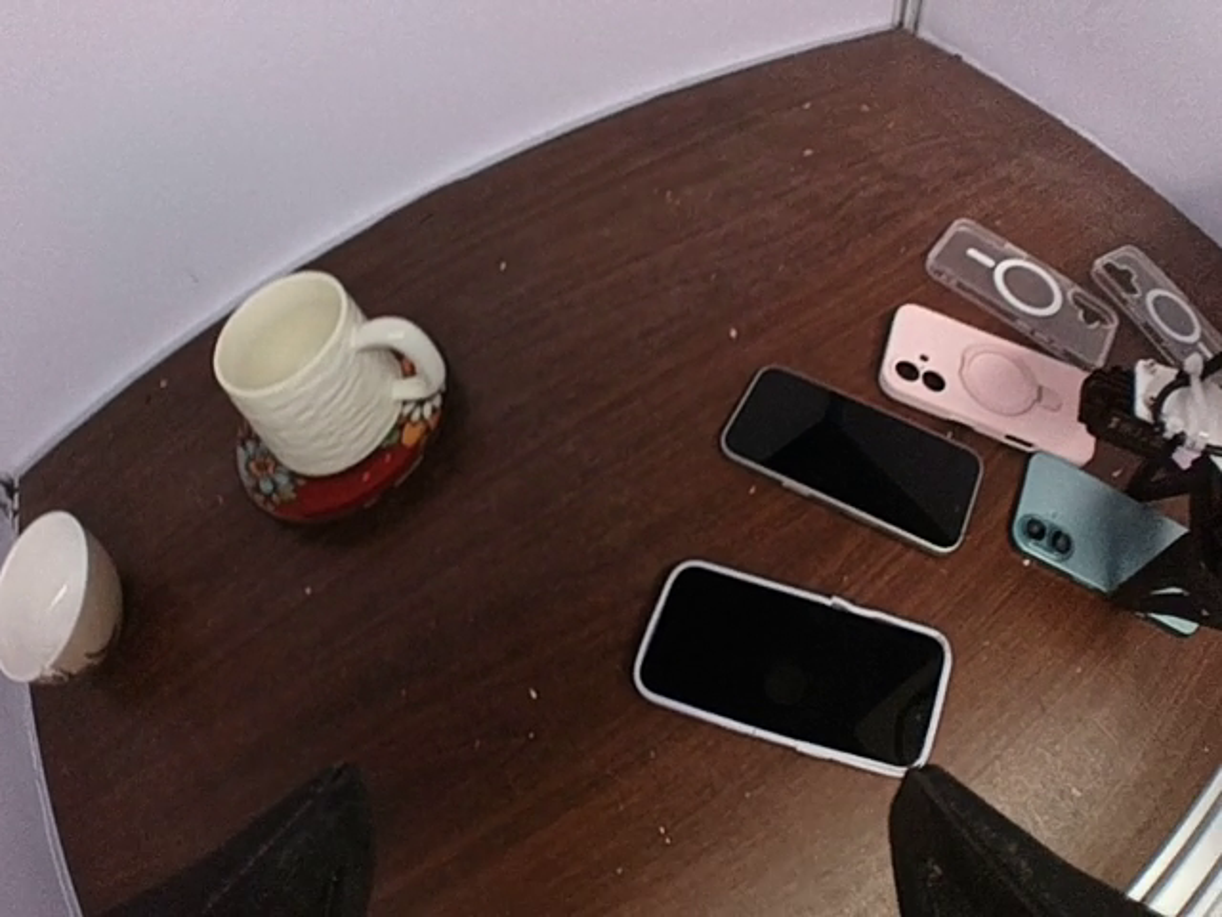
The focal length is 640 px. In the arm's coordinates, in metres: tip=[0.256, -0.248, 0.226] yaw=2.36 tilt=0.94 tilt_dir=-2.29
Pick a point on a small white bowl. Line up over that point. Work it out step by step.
Small white bowl: at (79, 610)
Going straight down, the gripper lands at: (668, 812)
Gap right in the image ≈ -0.348 m
Gap up in the image ≈ 0.069 m
Image right, in the arm's axes = (cos(yaw), sin(yaw)) = (cos(2.36), sin(2.36)) = (-0.710, 0.704)
Image up, in the arm's axes = (-sin(yaw), cos(yaw)) = (-0.704, -0.710)
Move = gap right × image right + gap up × image up = -0.348 × (-0.710, 0.704) + 0.069 × (-0.704, -0.710) = (0.199, -0.294) m
Target = tip + move = (0.256, -0.248) + (0.199, -0.294) = (0.455, -0.542) m
Length of the move = √(0.199² + (-0.294)²) = 0.355 m
Lined up before the move (within 0.02 m)? 0.355 ≥ 0.02, so no
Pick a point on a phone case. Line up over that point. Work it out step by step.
Phone case: at (951, 371)
Going straight down, the gripper lands at: (668, 812)
Gap right in the image ≈ 0.183 m
Gap up in the image ≈ 0.242 m
Image right, in the arm's axes = (cos(yaw), sin(yaw)) = (cos(2.36), sin(2.36)) = (-0.710, 0.704)
Image up, in the arm's axes = (-sin(yaw), cos(yaw)) = (-0.704, -0.710)
Move = gap right × image right + gap up × image up = 0.183 × (-0.710, 0.704) + 0.242 × (-0.704, -0.710) = (-0.300, -0.043) m
Target = tip + move = (0.256, -0.248) + (-0.300, -0.043) = (-0.044, -0.291) m
Length of the move = √((-0.300)² + (-0.043)²) = 0.303 m
Lined up before the move (within 0.02 m)? 0.303 ≥ 0.02, so no
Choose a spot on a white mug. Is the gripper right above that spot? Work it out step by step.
White mug: at (302, 411)
Going straight down, the gripper lands at: (668, 812)
Gap right in the image ≈ -0.194 m
Gap up in the image ≈ 0.189 m
Image right, in the arm's axes = (cos(yaw), sin(yaw)) = (cos(2.36), sin(2.36)) = (-0.710, 0.704)
Image up, in the arm's axes = (-sin(yaw), cos(yaw)) = (-0.704, -0.710)
Move = gap right × image right + gap up × image up = -0.194 × (-0.710, 0.704) + 0.189 × (-0.704, -0.710) = (0.005, -0.271) m
Target = tip + move = (0.256, -0.248) + (0.005, -0.271) = (0.261, -0.519) m
Length of the move = √(0.005² + (-0.271)²) = 0.271 m
Lined up (within 0.02 m)? 0.271 ≥ 0.02, so no
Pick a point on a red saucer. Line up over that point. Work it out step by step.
Red saucer: at (287, 495)
Going straight down, the gripper lands at: (668, 812)
Gap right in the image ≈ -0.235 m
Gap up in the image ≈ 0.170 m
Image right, in the arm's axes = (cos(yaw), sin(yaw)) = (cos(2.36), sin(2.36)) = (-0.710, 0.704)
Image up, in the arm's axes = (-sin(yaw), cos(yaw)) = (-0.704, -0.710)
Move = gap right × image right + gap up × image up = -0.235 × (-0.710, 0.704) + 0.170 × (-0.704, -0.710) = (0.047, -0.286) m
Target = tip + move = (0.256, -0.248) + (0.047, -0.286) = (0.303, -0.534) m
Length of the move = √(0.047² + (-0.286)²) = 0.290 m
Lined up before the move (within 0.02 m)? 0.290 ≥ 0.02, so no
